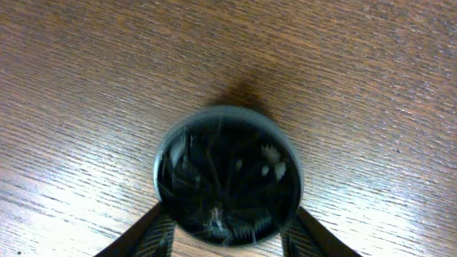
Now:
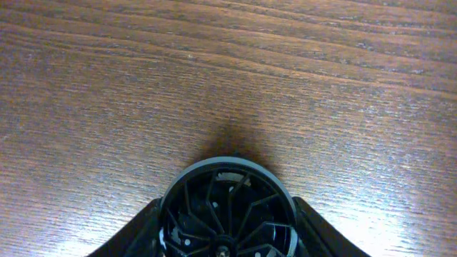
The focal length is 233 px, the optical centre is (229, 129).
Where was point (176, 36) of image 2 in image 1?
out of view
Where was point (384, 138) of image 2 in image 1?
out of view
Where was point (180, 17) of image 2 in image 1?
out of view
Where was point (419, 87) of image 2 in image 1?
out of view
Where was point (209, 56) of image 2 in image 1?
out of view
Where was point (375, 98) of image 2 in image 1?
out of view
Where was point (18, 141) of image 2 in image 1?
out of view
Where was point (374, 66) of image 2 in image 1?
out of view
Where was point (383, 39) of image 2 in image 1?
out of view
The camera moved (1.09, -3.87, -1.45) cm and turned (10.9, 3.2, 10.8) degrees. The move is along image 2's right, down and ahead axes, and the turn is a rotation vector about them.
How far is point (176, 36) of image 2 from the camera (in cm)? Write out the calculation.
Match in image 1: out of view, so can't triangulate
Depth ≈ 10.4 cm
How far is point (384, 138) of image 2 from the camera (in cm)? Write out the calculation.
Match in image 1: out of view, so can't triangulate
Depth ≈ 10.2 cm
